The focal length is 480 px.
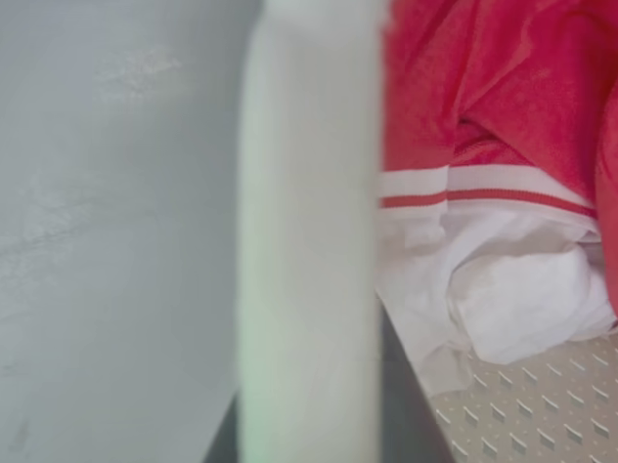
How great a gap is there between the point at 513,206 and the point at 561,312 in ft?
0.154

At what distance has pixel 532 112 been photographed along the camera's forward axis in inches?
6.37

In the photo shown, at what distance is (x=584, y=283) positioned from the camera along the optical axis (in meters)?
0.175

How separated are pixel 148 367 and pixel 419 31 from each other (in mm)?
191

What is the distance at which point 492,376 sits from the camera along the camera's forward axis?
21.1cm

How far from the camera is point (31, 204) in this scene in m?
0.209

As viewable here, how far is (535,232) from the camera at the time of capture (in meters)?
0.172

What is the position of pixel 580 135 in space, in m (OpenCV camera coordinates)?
(0.092, -0.033, 0.159)

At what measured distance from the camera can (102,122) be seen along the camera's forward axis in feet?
0.662

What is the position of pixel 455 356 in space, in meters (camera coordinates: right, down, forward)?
(0.062, 0.053, 0.199)

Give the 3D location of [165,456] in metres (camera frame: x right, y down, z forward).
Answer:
(-0.077, 0.121, 0.254)

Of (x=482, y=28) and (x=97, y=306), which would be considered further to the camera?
(x=97, y=306)

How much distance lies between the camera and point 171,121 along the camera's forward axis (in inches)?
8.01

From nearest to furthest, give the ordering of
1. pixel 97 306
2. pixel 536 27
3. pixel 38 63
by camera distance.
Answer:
1. pixel 536 27
2. pixel 38 63
3. pixel 97 306

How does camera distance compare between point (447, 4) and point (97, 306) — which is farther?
point (97, 306)

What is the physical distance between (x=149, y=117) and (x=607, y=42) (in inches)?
6.69

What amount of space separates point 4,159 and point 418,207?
0.168 m

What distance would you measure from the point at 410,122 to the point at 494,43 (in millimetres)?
37

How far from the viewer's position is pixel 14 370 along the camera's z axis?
23.0 centimetres

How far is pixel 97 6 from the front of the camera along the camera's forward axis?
18.8 centimetres

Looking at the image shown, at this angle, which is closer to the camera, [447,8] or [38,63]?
[447,8]

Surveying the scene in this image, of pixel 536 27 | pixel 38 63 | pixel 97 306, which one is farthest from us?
pixel 97 306

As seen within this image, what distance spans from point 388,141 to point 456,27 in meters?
0.043
